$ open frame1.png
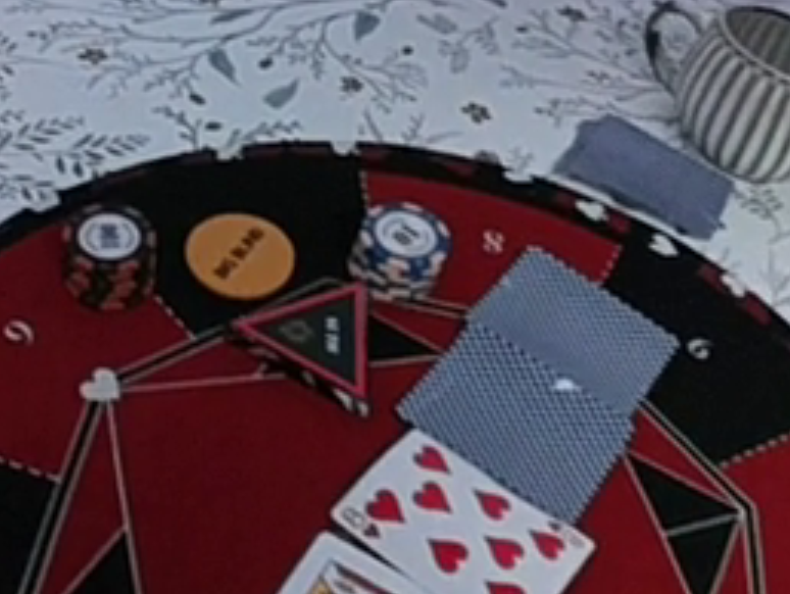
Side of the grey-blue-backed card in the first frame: right.
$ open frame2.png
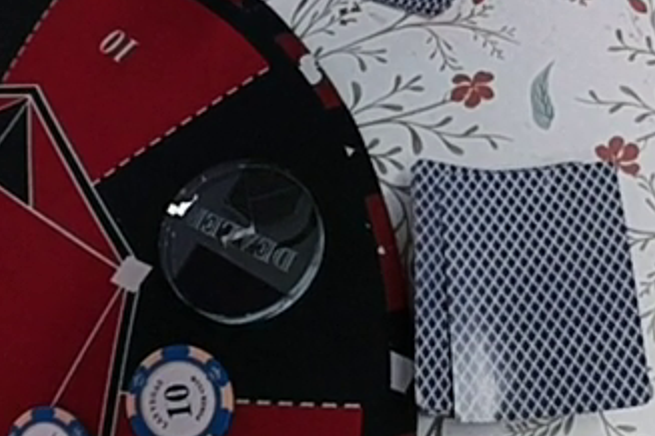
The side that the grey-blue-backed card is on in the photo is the right.
